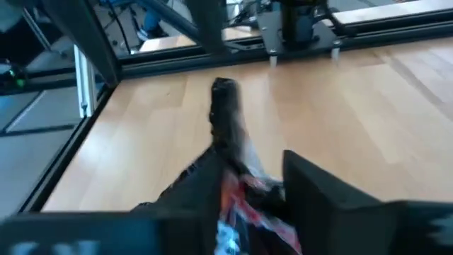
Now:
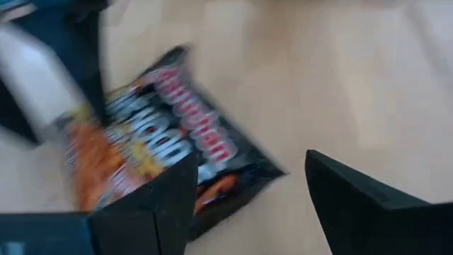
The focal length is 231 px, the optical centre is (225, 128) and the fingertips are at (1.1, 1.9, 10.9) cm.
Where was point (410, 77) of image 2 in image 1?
[413, 110]
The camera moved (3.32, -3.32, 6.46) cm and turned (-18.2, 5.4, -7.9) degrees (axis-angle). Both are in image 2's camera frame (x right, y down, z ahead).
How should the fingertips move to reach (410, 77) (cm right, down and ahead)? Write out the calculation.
Same point in image 1: (413, 110)
Lens distortion: small, but the parallax is too slight for a reliable depth
Depth ≈ 21.2 cm
Right of the camera ≈ 17.3 cm
Down from the camera ≈ -4.8 cm
Offset = (right, down, depth) - fingertips = (17.3, -4.8, 21.2) - (1.1, 1.9, 10.9) = (16.2, -6.7, 10.3) cm
Between the fingers? no
